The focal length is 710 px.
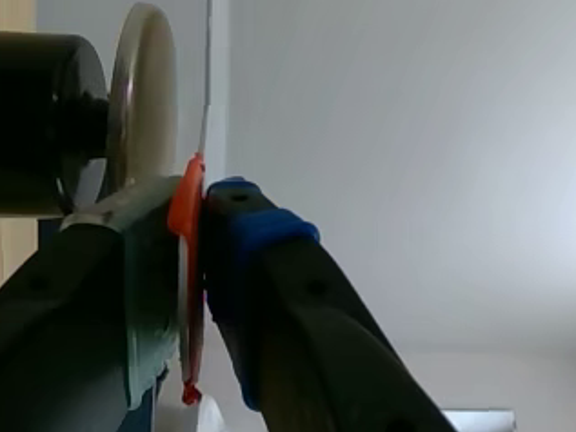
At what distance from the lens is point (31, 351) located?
7.7cm

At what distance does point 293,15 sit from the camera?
4.199 feet

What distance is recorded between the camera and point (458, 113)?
5.011 feet

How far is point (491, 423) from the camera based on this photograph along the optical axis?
2753mm

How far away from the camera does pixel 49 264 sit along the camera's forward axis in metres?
0.094

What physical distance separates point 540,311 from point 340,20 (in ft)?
5.137

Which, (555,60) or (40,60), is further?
(555,60)

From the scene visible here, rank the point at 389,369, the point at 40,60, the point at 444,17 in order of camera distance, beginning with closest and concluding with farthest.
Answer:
the point at 389,369
the point at 40,60
the point at 444,17

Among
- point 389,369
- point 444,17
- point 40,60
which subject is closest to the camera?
point 389,369

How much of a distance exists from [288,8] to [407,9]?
215 millimetres

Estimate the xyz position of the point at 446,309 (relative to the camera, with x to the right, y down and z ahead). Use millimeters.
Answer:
(542, 321, 2478)

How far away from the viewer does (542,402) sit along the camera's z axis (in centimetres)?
275.7

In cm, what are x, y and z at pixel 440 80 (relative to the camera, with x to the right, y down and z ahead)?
(30.7, -27.4, 143.6)

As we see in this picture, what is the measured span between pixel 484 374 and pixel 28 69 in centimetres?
286.8

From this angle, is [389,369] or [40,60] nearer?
[389,369]

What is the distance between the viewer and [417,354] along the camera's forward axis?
2.838m

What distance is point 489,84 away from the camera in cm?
144.7

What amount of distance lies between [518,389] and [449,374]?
266 millimetres

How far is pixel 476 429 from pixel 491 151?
1.481m

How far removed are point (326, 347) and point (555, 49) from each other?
4.621 feet

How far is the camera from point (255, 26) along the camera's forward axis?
1.304 m

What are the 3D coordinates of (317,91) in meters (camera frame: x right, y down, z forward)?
(0.059, -0.258, 1.467)
